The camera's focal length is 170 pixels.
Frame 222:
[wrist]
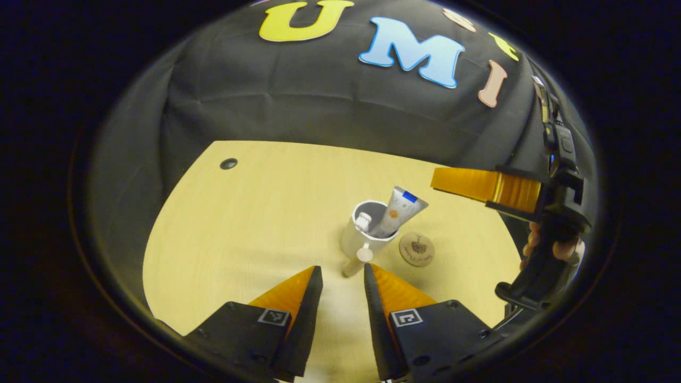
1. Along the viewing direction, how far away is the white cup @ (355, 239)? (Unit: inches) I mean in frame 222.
Roughly 10.5 inches
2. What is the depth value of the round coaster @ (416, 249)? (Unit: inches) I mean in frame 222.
Roughly 13.7 inches
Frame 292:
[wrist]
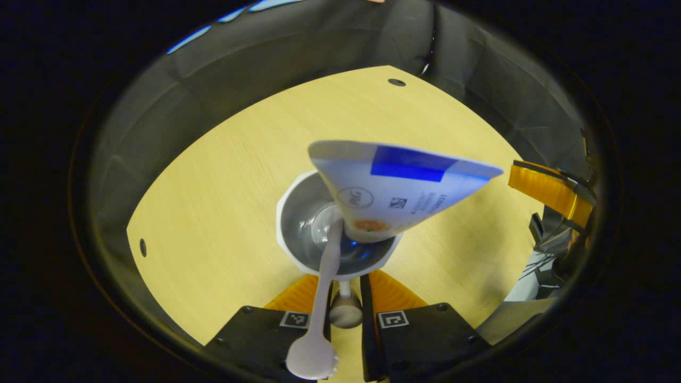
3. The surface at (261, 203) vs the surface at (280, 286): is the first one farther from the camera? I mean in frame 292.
Yep
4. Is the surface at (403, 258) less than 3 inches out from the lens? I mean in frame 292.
Nope
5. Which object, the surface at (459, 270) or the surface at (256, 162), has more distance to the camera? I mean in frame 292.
The surface at (256, 162)
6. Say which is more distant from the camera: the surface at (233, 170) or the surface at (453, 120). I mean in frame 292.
The surface at (453, 120)
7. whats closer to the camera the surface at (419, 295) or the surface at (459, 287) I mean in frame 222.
The surface at (419, 295)
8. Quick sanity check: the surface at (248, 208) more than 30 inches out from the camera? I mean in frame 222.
Nope
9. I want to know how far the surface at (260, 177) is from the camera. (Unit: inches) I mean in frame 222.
Roughly 16.9 inches
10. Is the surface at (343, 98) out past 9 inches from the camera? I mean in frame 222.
Yep
